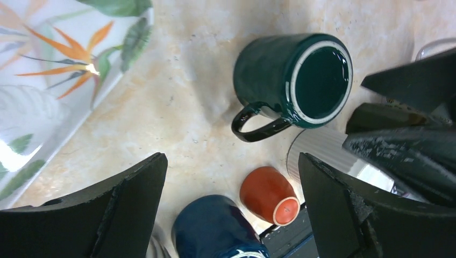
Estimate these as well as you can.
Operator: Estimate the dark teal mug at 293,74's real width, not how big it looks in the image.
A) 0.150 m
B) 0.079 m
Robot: B
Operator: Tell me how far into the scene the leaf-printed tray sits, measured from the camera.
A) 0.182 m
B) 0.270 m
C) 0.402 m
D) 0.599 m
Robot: A
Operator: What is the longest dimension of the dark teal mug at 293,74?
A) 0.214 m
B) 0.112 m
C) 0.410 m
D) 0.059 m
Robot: B
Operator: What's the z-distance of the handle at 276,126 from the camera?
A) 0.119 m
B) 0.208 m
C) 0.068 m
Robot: B
